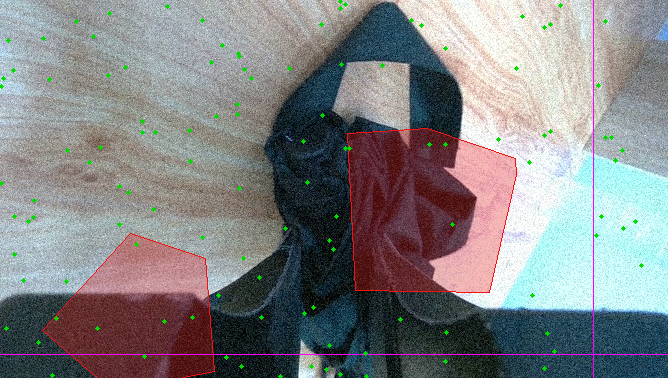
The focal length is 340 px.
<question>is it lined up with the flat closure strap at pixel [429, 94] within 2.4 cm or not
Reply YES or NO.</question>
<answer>NO</answer>
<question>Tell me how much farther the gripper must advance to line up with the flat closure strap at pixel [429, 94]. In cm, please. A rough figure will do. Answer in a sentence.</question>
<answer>The approach depth from the fingertips to the flat closure strap at pixel [429, 94] is about 8 cm.</answer>
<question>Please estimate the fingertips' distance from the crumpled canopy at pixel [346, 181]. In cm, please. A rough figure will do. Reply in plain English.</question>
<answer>Straight-line range from the fingertips to the crumpled canopy at pixel [346, 181]: 3 cm.</answer>
